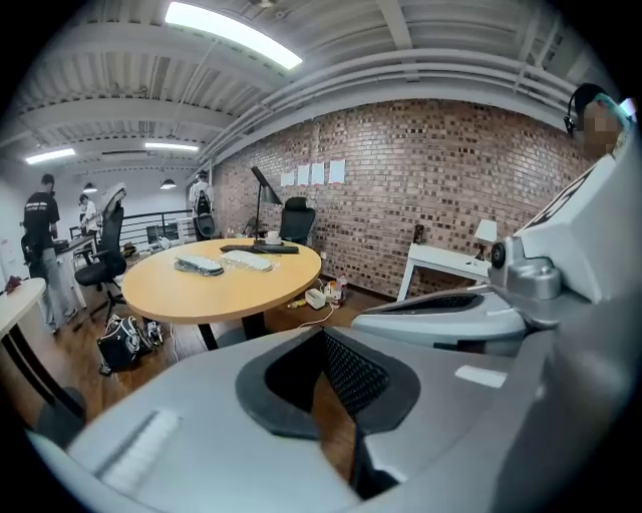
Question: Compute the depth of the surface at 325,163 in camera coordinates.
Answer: about 187 cm

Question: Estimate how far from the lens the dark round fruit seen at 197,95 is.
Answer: not visible

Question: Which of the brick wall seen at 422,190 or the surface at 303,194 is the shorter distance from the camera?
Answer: the brick wall seen at 422,190

